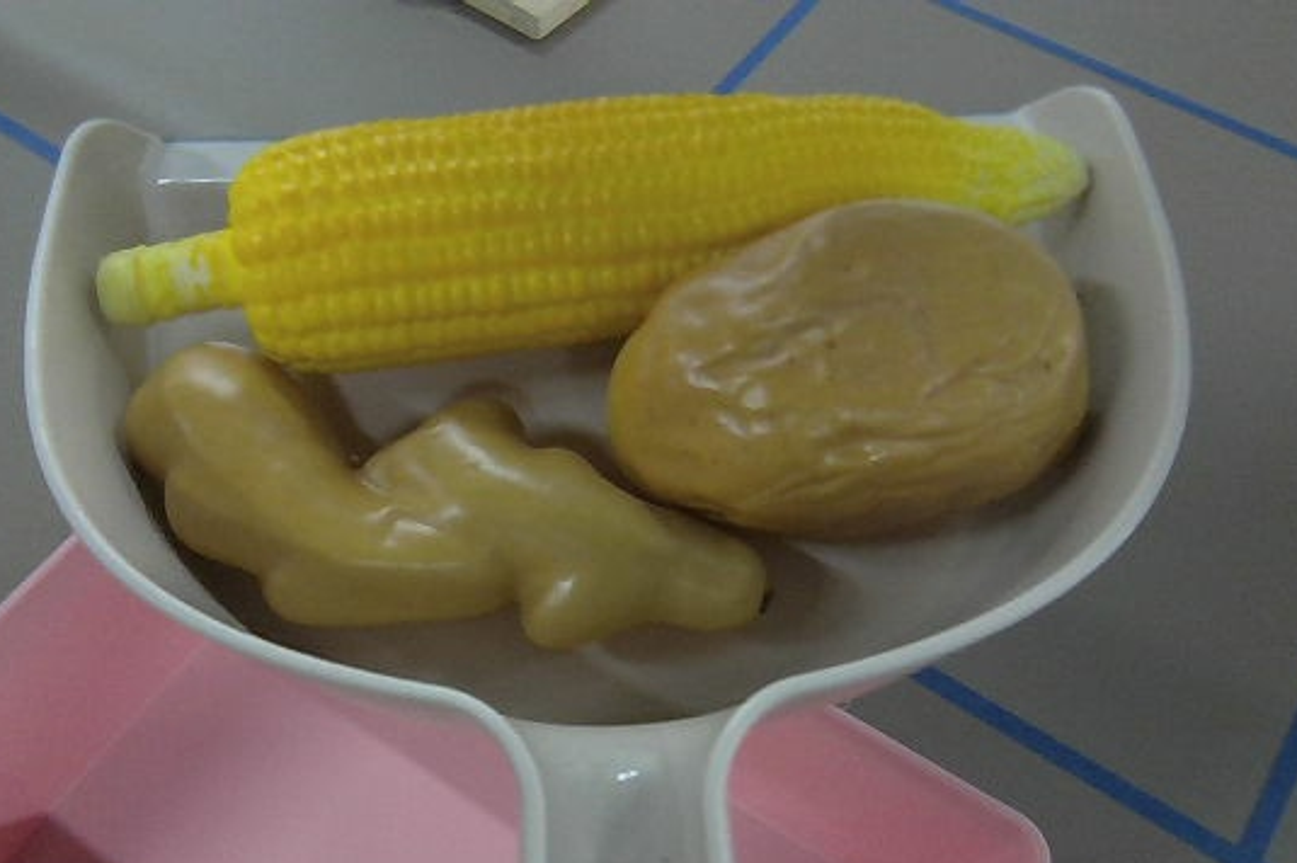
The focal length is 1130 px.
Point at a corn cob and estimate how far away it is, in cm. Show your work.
Pixel: (376, 243)
Edges: (99, 276), (1081, 163)
Apparent span = sqrt((1081 - 99)^2 + (276 - 163)^2) = 988 px
Real span ≈ 18.7 cm
Distance = focal length * real span / apparent span = 1130 * 18.7 / 988 = 21.4 cm
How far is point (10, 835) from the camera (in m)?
0.429
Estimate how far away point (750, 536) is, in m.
0.219
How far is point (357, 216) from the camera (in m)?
0.201
